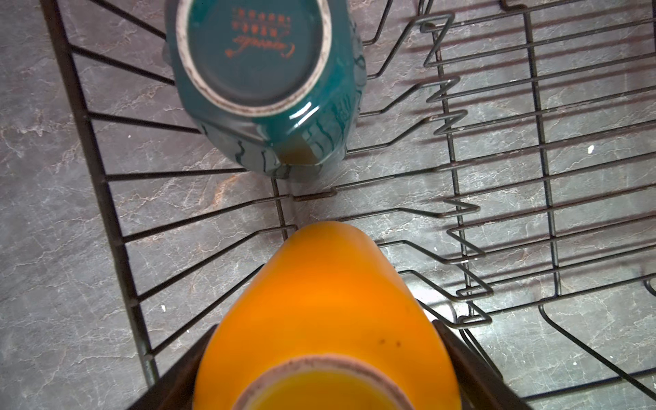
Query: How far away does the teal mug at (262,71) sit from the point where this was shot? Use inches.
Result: 2.7 in.
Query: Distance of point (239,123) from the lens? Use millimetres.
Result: 71 mm.
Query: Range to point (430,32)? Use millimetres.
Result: 203 mm.
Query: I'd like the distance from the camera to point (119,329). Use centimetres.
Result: 21.6 cm.
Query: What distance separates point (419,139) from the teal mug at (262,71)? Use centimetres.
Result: 17.7 cm.
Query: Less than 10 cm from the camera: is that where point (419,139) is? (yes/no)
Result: No.
